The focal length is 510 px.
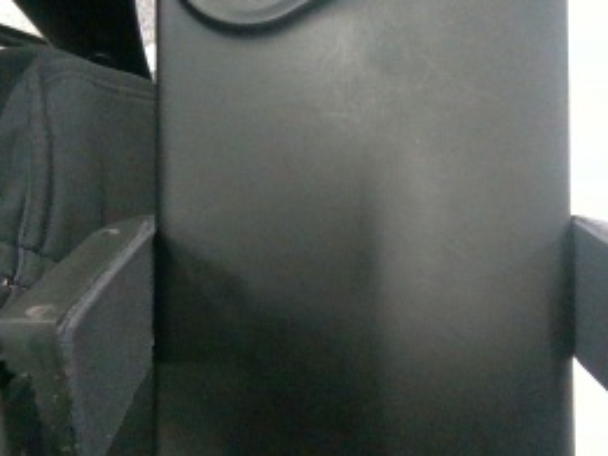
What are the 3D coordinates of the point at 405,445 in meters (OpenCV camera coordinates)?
(0.016, 0.035, 0.081)

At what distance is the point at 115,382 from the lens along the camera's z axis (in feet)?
0.233

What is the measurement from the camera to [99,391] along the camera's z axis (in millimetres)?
65

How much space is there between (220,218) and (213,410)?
0.104 ft

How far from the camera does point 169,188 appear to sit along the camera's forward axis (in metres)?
0.087

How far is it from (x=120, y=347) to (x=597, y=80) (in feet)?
0.794

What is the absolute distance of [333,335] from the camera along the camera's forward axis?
83 millimetres

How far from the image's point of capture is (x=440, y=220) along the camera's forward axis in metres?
0.082

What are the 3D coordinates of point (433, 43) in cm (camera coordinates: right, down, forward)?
(2.2, -3.1, 8.5)

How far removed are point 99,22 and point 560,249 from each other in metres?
0.386

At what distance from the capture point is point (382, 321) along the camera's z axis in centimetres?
8.2

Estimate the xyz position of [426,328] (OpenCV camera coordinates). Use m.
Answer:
(0.020, 0.016, 0.082)

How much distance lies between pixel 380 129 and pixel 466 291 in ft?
0.098

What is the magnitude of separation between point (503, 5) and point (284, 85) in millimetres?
40

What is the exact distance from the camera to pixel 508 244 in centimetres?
8.2

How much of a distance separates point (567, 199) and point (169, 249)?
6.7 centimetres

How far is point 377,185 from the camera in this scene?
0.083 meters

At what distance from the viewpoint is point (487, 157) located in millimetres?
83
